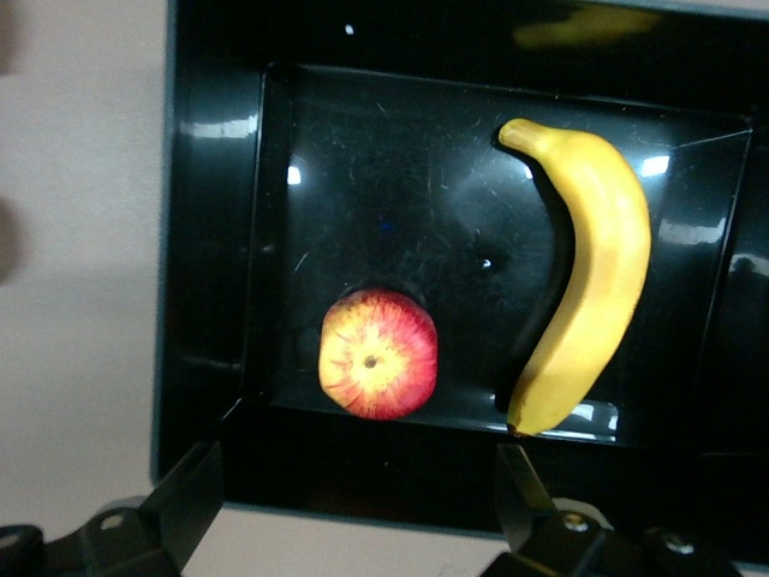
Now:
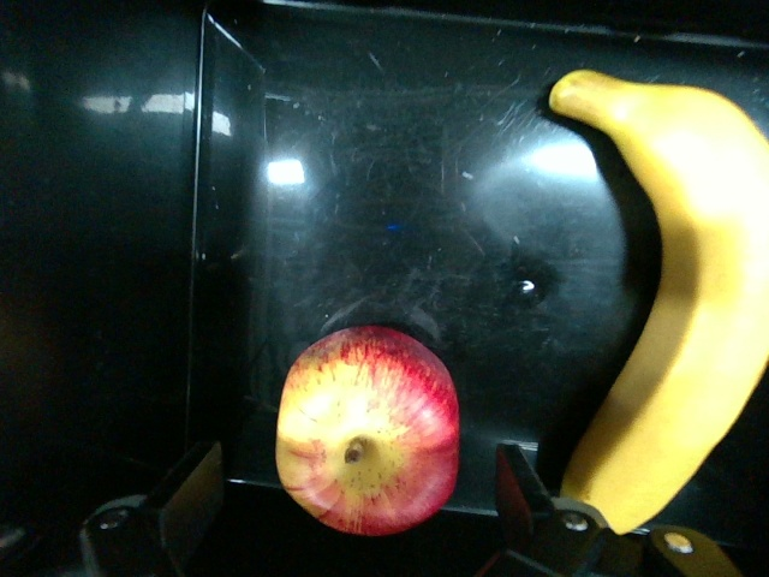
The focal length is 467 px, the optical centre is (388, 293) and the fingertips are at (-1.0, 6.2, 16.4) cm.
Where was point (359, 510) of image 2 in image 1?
[374, 400]
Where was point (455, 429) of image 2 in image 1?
[435, 348]
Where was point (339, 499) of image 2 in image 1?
[361, 393]
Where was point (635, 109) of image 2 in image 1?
[551, 146]
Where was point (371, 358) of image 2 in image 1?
[382, 303]
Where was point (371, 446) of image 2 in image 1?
[381, 359]
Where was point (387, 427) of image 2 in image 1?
[392, 345]
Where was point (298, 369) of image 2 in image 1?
[333, 312]
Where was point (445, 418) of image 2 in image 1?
[428, 340]
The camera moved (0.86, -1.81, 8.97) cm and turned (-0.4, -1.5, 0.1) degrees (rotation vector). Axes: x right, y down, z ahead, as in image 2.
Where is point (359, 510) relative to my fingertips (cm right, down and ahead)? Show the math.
In image 1: (374, 400)
Lens distortion: small
Corrected for the turn = (374, 400) rotated by (0.4, 1.5, -0.1) degrees = (386, 397)
Shift in y = 397 − 510 = -113 px
Pixels from centre = 397 − 293 = 104 px
Depth = (focal length × move down − pixels from centre × move ahead) ÷ shift = (467 × (-1.81) − 104 × 8.97) ÷ (-113) = (-845.27 − 932.88) ÷ (-113) = -1778.15 ÷ (-113) = 15.7 cm
Right of the camera = (x − centre x) × depth ÷ focal length = (359 − 388) × 15.7 ÷ 467 = -1.0 cm
Down from the camera = (y − centre y) × depth ÷ focal length = (510 − 293) × 15.7 ÷ 467 = 7.3 cm
From the fingertips = (right, down, depth) − fingertips = (-1.0, 7.3, 15.7) − (-1.0, 6.2, 16.4) = (0.0, 1.1, -0.7) cm
If I closed now, would that point be between the fingertips? maybe
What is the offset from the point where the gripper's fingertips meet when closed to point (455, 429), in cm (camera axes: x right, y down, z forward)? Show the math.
In image 1: (435, 348)
Lens distortion: small
Corrected for the turn = (435, 348) rotated by (0.4, 1.5, -0.1) degrees = (447, 345)
Shift in y = 345 − 429 = -84 px
Pixels from centre = 345 − 293 = 52 px
Depth = (focal length × move down − pixels from centre × move ahead) ÷ shift = (467 × (-1.81) − 52 × 8.97) ÷ (-84) = (-845.27 − 466.44) ÷ (-84) = -1311.71 ÷ (-84) = 15.6 cm
Right of the camera = (x − centre x) × depth ÷ focal length = (455 − 388) × 15.6 ÷ 467 = 2.2 cm
Down from the camera = (y − centre y) × depth ÷ focal length = (429 − 293) × 15.6 ÷ 467 = 4.5 cm
From the fingertips = (right, down, depth) − fingertips = (2.2, 4.5, 15.6) − (-1.0, 6.2, 16.4) = (3.2, -1.7, -0.8) cm
If I closed now, would that point be between the fingertips? maybe
